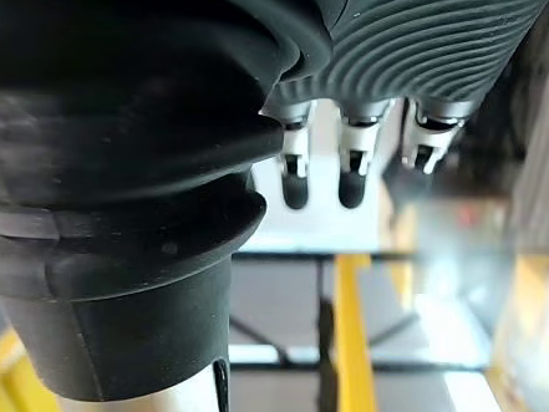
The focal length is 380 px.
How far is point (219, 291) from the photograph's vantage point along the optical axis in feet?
0.255

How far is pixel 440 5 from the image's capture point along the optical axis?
0.234 ft

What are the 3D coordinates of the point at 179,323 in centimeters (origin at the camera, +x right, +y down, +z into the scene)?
(-1.8, 2.3, 7.2)

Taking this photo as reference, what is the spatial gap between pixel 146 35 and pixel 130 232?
0.029m

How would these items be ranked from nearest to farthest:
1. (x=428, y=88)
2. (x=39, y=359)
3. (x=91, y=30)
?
(x=91, y=30) < (x=39, y=359) < (x=428, y=88)

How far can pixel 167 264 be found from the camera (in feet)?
0.202

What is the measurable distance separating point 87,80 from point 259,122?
0.088 feet

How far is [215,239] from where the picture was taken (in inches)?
2.63

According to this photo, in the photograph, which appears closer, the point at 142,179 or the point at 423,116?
the point at 142,179

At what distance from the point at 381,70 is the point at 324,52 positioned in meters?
0.025

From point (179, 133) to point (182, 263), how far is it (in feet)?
0.068

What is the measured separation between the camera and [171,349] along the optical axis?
7.2 cm

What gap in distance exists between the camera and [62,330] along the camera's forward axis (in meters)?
0.066

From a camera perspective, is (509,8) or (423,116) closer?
(509,8)

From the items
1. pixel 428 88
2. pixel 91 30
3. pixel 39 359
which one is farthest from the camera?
pixel 428 88

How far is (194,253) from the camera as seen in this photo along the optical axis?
0.064 m

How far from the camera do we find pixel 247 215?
7.2 cm

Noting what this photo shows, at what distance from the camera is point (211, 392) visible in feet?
0.270

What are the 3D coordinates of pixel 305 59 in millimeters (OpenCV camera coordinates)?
(6, -26, 70)

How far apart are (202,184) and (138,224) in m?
0.013

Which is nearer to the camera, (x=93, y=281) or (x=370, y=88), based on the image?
(x=93, y=281)

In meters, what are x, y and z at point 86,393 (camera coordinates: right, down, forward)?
(-0.036, 0.036, 0.071)
